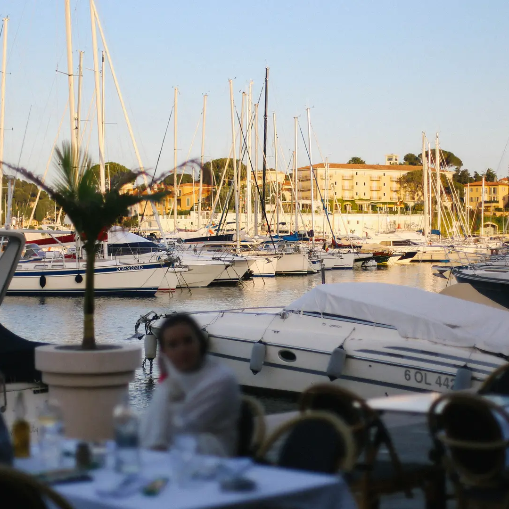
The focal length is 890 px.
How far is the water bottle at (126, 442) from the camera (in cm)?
382.4
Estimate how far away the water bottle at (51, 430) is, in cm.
405.5
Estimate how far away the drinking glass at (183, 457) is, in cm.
363.3
